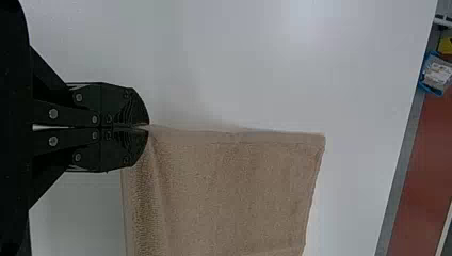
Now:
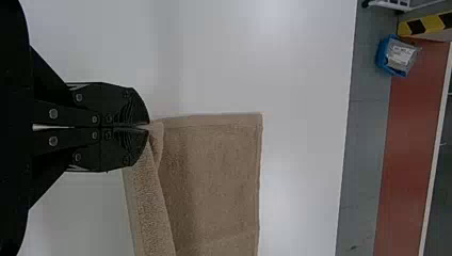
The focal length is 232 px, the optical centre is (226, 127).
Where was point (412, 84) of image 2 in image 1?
[446, 103]
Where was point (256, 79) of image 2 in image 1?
[323, 108]
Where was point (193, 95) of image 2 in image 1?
[267, 121]
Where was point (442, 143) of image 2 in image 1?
out of view
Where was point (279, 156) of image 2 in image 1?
[333, 181]
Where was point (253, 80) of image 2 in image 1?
[320, 109]
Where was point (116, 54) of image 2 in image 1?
[208, 81]
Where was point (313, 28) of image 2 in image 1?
[382, 61]
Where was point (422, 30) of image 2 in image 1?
out of view
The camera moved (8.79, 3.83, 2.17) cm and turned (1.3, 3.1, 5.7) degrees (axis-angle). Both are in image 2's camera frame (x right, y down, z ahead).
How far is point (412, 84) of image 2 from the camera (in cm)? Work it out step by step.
In image 1: (446, 103)
Lens distortion: small
Without the rotation = (446, 103) rotated by (-1.3, -3.1, -5.7) degrees = (420, 89)
Shift in x = 420 - 412 = 8 px, too small to triangulate
Estimated depth ≈ 196.1 cm
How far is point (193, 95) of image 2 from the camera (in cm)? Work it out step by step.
In image 1: (267, 121)
Lens distortion: small
Without the rotation = (267, 121) rotated by (-1.3, -3.1, -5.7) degrees = (254, 123)
Shift in x = 254 - 193 = 61 px
Pixels from centre = 254 - 226 = 28 px
Depth = (focal length * move right - pixels from centre * move ahead) / shift = (232 * 8.79 - 28 * 2.17) / 61 = (2039.28 - 60.76) / 61 = 1978.52 / 61 = 32.4 cm
